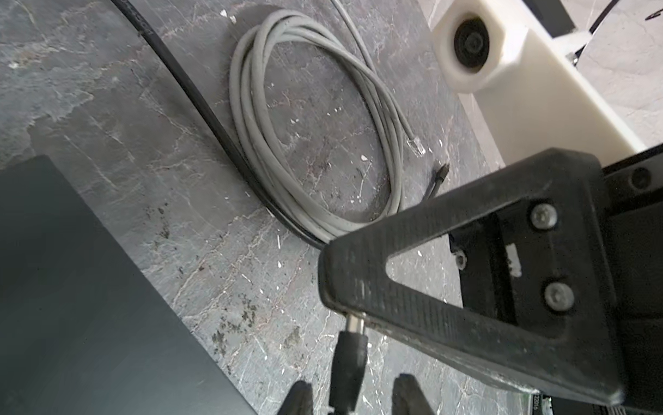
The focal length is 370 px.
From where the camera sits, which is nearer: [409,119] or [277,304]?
[277,304]

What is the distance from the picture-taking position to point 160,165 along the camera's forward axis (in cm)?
18.4

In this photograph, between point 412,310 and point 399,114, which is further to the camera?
point 399,114

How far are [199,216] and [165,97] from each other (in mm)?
61

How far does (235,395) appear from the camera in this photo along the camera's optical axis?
0.15m

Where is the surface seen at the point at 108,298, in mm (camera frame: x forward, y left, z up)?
(130, 75, -28)

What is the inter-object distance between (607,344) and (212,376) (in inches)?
5.29

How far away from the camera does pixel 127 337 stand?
0.431ft

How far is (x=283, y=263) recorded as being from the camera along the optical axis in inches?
8.80

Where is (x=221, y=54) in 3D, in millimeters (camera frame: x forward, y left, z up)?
(234, 69, 91)

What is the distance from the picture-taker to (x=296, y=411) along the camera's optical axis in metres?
0.08

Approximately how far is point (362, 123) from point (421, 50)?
0.27m

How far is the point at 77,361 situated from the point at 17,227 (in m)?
0.04

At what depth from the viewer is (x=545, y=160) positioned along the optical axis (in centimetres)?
10.3

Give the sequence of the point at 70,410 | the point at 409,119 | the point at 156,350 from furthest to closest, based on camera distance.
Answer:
the point at 409,119, the point at 156,350, the point at 70,410

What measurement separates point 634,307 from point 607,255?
0.045ft

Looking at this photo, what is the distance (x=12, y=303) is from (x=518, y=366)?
0.14 meters

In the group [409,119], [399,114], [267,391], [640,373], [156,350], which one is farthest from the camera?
[409,119]

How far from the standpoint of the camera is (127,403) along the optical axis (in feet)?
0.41

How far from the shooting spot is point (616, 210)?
0.349 feet

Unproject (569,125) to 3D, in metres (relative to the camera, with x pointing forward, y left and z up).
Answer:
(0.128, -0.087, 0.028)

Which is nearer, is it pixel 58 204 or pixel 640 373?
pixel 640 373

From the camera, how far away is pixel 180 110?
20.0 centimetres
